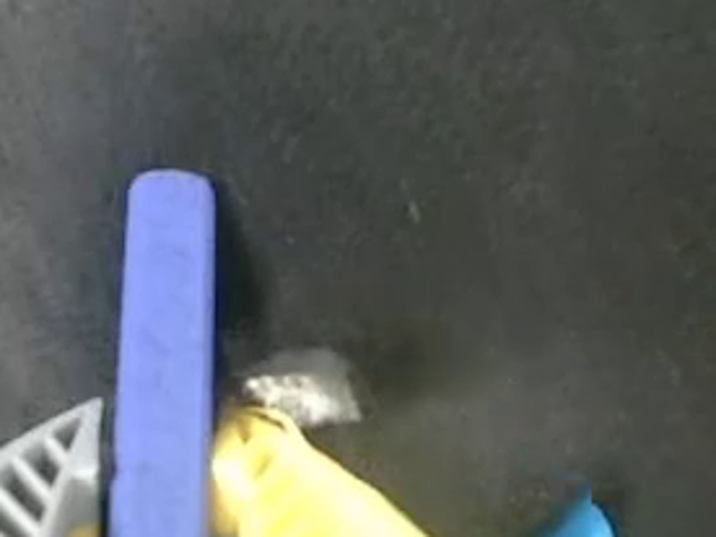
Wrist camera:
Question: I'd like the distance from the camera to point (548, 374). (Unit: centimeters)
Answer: The camera is 12.3 centimetres from point (548, 374).

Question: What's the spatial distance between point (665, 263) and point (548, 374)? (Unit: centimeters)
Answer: I get 1.6 centimetres.

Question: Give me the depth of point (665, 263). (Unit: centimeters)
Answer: 12.0 centimetres, roughly.

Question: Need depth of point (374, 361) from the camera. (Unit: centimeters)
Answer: 12.2 centimetres or so.

